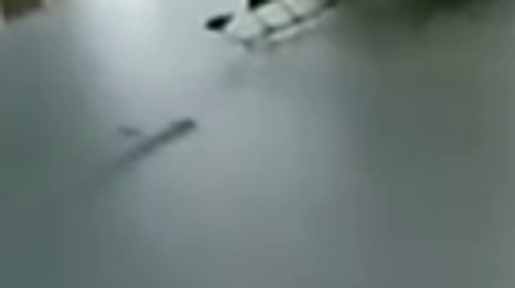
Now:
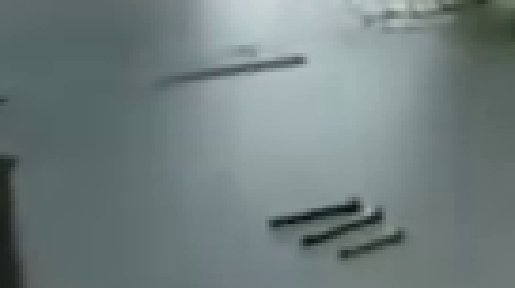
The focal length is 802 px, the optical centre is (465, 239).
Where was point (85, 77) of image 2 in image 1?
out of view
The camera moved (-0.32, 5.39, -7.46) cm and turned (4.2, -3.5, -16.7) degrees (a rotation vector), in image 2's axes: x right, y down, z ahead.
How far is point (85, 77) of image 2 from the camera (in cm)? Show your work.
Same point in image 1: out of view, so can't triangulate
Estimated depth: about 50.4 cm
